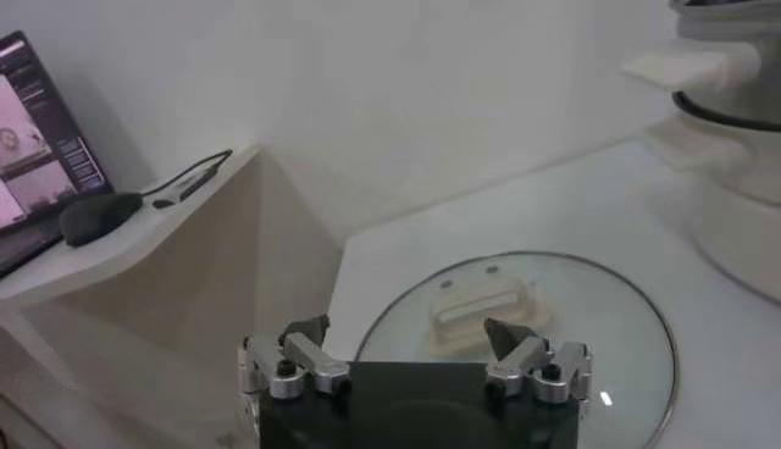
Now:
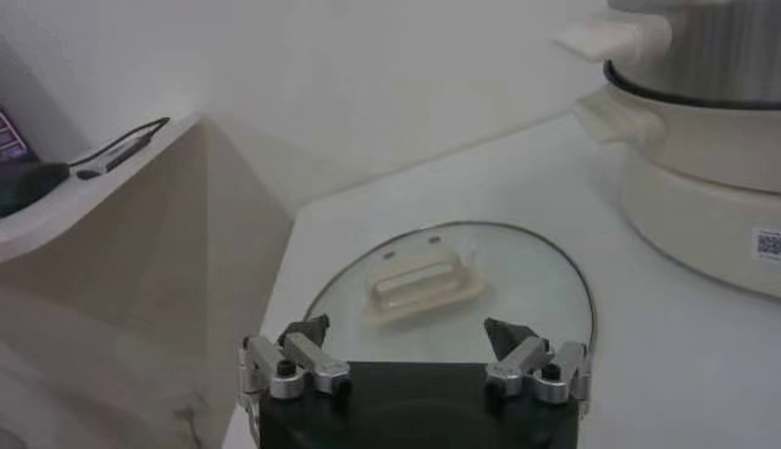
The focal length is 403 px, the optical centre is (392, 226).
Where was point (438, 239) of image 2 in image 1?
[496, 269]
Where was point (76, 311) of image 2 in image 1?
[131, 334]
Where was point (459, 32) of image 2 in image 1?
[511, 65]
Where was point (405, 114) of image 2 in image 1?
[456, 144]
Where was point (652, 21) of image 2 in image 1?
[738, 50]
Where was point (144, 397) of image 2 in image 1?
[188, 421]
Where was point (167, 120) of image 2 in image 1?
[231, 152]
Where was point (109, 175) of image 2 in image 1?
[182, 203]
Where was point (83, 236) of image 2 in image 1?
[144, 261]
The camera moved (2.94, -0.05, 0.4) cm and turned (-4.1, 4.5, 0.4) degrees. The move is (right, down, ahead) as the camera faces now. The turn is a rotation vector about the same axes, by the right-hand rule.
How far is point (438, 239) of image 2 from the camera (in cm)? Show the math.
Match in image 1: (496, 269)
Lens distortion: small
Without the rotation = (496, 269) rotated by (4.1, -4.5, -0.4) degrees = (463, 239)
Disparity in x = 463 - 438 = 25 px
Pixels from centre = 463 - 392 = 71 px
Depth = (focal length * move right - pixels from centre * move ahead) / disparity = (403 * 2.94 - 71 * 0.4) / 25 = (1184.82 - 28.4) / 25 = 1156.42 / 25 = 46.3 cm
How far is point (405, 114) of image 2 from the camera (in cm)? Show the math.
Match in image 1: (456, 144)
Lens distortion: small
Without the rotation = (456, 144) rotated by (4.1, -4.5, -0.4) degrees = (424, 114)
Disparity in x = 424 - 405 = 19 px
Pixels from centre = 424 - 392 = 32 px
Depth = (focal length * move right - pixels from centre * move ahead) / disparity = (403 * 2.94 - 32 * 0.4) / 19 = (1184.82 - 12.8) / 19 = 1172.02 / 19 = 61.7 cm
